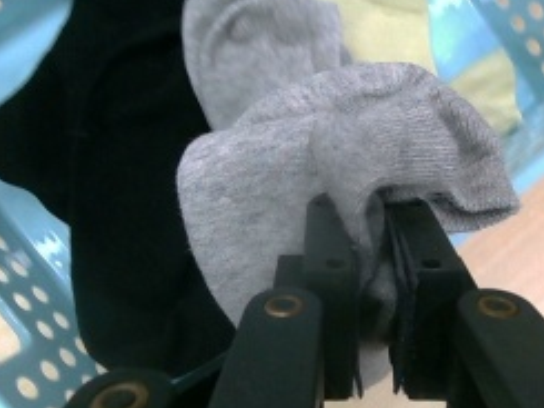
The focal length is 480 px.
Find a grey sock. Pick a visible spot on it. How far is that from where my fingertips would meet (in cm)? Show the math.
Where the fingertips would meet: at (358, 231), depth ~ 11.4 cm
Grey sock: at (367, 136), depth ~ 10.3 cm
Forward = object depth - fingertip depth = 10.3 - 11.4 = -1.1 cm
Right of the fingertips ~ 0.1 cm
Down from the fingertips ~ -2.1 cm
Straight-line distance = sqrt(forward**2 + right**2 + down**2) = sqrt((-1.1)**2 + 0.1**2 + (-2.1)**2) = 2.4 cm
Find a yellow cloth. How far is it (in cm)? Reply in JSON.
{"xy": [380, 1], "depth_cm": 25.9}
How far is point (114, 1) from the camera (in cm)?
23.2
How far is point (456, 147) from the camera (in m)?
0.114
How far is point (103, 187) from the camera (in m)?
0.226
